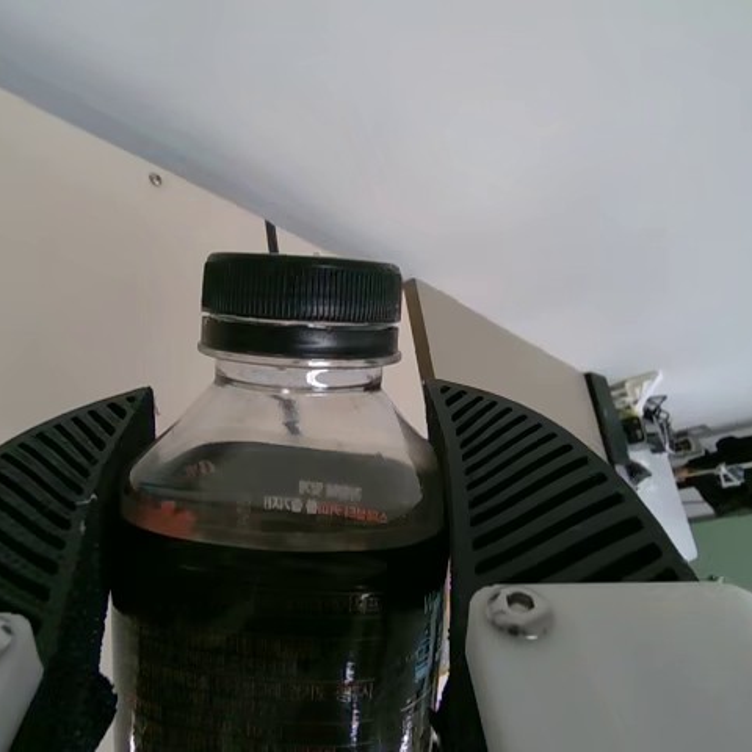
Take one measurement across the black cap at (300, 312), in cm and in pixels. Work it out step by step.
Real span ~ 1.6 cm
Opposite edges: (298, 358), (304, 258)
Span in pixels = sqrt((304 - 298)**2 + (358 - 258)**2) = 100 px
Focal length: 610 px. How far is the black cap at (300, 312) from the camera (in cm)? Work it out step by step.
Distance = focal length * real span / span in pixels = 610 * 1.6 / 100 = 9.8 cm
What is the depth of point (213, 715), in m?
0.088
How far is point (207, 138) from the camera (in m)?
0.586
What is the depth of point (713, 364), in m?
1.247
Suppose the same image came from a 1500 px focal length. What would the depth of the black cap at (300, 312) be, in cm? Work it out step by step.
Distance = focal length * real span / span in pixels = 1500 * 1.6 / 100 = 24.0 cm
